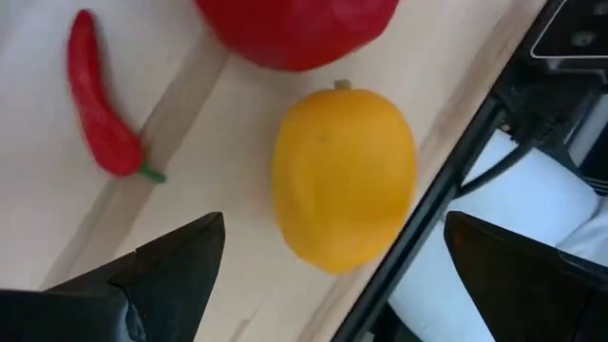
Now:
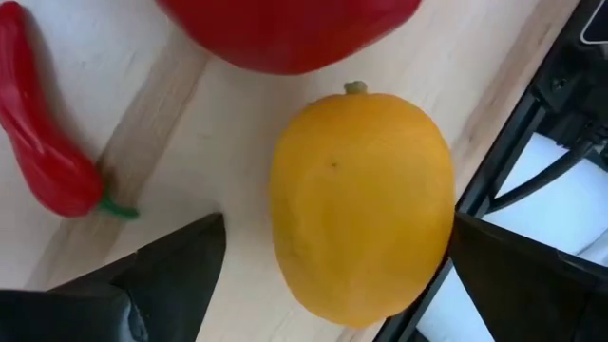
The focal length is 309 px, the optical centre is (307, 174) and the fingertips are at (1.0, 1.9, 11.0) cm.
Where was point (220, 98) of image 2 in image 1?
[235, 89]
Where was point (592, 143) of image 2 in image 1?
[536, 140]
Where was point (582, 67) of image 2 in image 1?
[532, 77]
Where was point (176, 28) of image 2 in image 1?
[204, 32]
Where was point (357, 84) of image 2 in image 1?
[344, 81]
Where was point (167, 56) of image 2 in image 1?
[196, 54]
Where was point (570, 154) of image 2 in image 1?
[519, 148]
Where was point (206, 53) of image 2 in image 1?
[226, 53]
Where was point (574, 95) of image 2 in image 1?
[527, 100]
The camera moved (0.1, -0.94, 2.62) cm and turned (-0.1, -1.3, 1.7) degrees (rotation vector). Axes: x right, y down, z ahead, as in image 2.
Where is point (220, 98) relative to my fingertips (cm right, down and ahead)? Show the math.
Match in image 1: (235, 89)
Lens distortion: small
Corrected for the turn = (235, 89) rotated by (0.1, 1.3, -1.7) degrees = (240, 91)
Parallax in x = 240 − 220 = 20 px
Pixels from centre = 240 − 307 = -67 px
Depth = (focal length × move right − pixels from centre × move ahead) / parallax = (309 × 0.1 − (-67) × 2.62) / 20 = (30.9 − (-175.54)) / 20 = 206.44 / 20 = 10.3 cm
Right of the camera = (x − centre x) × depth / focal length = (220 − 307) × 10.3 / 309 = -2.9 cm
Down from the camera = (y − centre y) × depth / focal length = (98 − 174) × 10.3 / 309 = -2.5 cm
Offset = (right, down, depth) − fingertips = (-2.9, -2.5, 10.3) − (1.0, 1.9, 11.0) = (-3.9, -4.4, -0.7) cm
Is that point where the fingertips would close? no
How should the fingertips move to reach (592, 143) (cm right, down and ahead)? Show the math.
Match in image 1: (536, 140)
Lens distortion: small
Corrected for the turn = (536, 140) rotated by (0.1, 1.3, -1.7) degrees = (546, 132)
Parallax in x = 546 − 592 = -46 px
Pixels from centre = 546 − 307 = 239 px
Depth = (focal length × move right − pixels from centre × move ahead) / parallax = (309 × 0.1 − 239 × 2.62) / (-46) = (30.9 − 626.18) / (-46) = -595.28 / (-46) = 12.9 cm
Right of the camera ≈ 12.1 cm
Down from the camera ≈ -1.3 cm
Offset = (right, down, depth) − fingertips = (12.1, -1.3, 12.9) − (1.0, 1.9, 11.0) = (11.1, -3.2, 1.9) cm
Is that point where the fingertips would close? no
